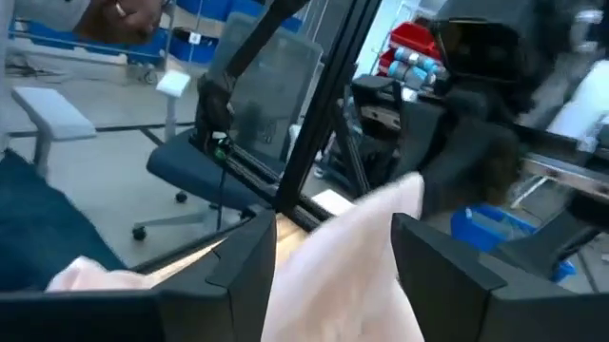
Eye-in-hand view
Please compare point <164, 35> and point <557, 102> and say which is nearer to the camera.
point <557, 102>

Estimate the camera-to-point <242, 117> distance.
1.6 meters

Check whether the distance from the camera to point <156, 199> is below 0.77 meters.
no

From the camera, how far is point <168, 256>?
0.4 meters

